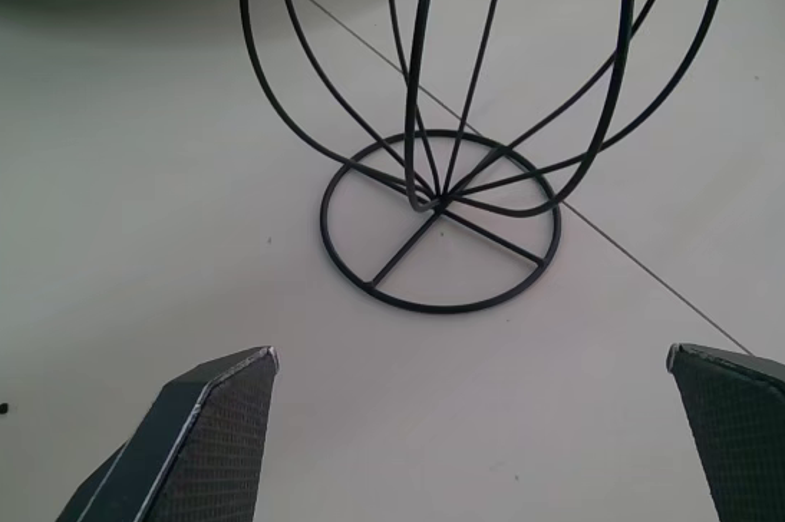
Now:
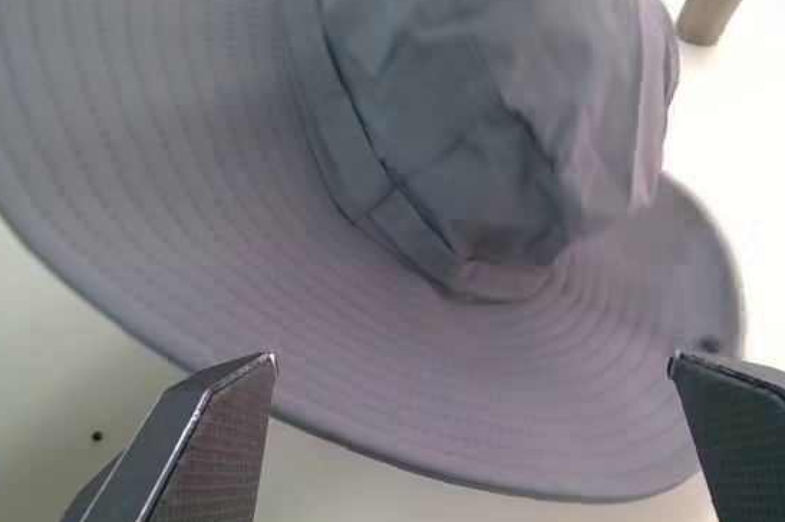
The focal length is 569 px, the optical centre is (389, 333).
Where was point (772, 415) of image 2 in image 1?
on the gripper
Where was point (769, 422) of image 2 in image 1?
on the gripper
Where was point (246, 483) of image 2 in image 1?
on the gripper
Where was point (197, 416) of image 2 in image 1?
on the gripper
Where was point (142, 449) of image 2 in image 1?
on the gripper
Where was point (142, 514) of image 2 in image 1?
on the gripper
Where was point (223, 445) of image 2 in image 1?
on the gripper
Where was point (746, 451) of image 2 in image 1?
on the gripper
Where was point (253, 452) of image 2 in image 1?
on the gripper
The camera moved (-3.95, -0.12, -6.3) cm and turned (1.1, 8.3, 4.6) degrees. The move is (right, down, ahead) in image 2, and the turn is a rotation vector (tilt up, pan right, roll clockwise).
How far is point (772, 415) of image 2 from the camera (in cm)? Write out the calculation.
Match in image 1: it moves with the camera, so can't triangulate
Estimated depth ≈ 7.4 cm
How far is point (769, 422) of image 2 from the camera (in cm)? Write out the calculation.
Match in image 1: it moves with the camera, so can't triangulate
Estimated depth ≈ 7.5 cm
